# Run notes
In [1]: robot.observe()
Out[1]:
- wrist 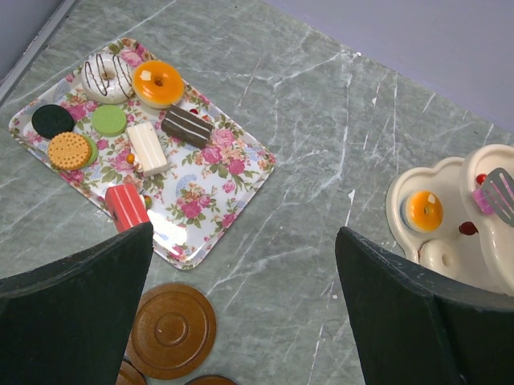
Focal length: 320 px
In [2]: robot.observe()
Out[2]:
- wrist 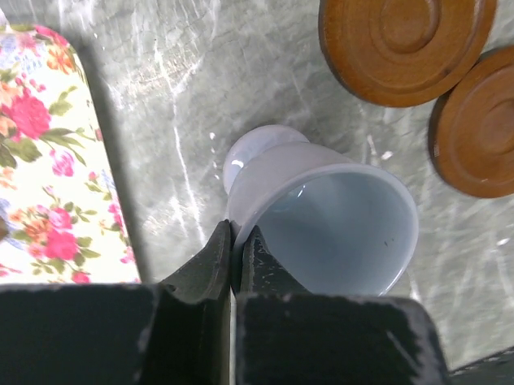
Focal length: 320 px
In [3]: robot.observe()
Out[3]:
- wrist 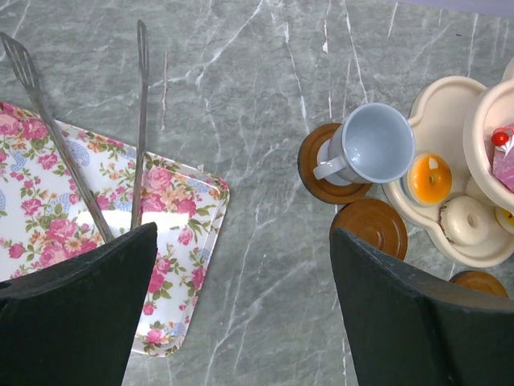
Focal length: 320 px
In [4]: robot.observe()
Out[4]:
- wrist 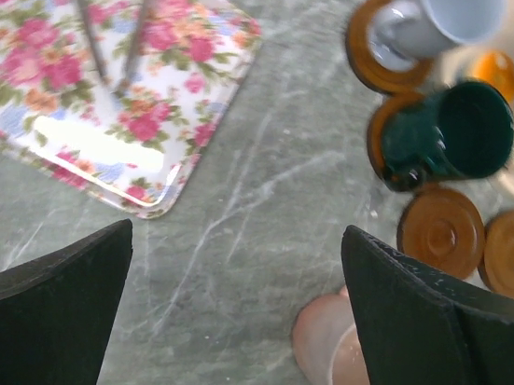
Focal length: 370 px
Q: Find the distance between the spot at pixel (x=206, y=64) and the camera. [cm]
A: 34.0
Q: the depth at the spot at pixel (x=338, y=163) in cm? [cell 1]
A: 51.9
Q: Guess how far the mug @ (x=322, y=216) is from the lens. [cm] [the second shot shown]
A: 18.9
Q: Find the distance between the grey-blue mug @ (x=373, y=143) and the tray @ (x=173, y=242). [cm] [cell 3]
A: 26.4
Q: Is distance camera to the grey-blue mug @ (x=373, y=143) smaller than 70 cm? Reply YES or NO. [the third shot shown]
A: YES
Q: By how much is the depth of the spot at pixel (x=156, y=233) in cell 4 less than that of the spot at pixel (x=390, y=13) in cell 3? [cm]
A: 16.1
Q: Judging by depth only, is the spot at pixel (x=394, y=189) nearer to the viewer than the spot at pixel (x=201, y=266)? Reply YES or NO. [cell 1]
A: NO
